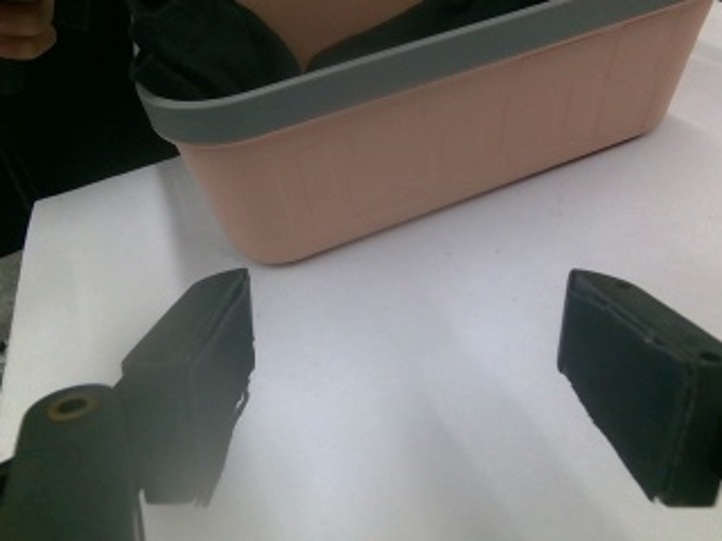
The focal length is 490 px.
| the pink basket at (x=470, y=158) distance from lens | 22.4cm |
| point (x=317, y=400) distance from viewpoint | 18.4cm |
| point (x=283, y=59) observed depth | 27.2cm |
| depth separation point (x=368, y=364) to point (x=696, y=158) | 5.4cm |
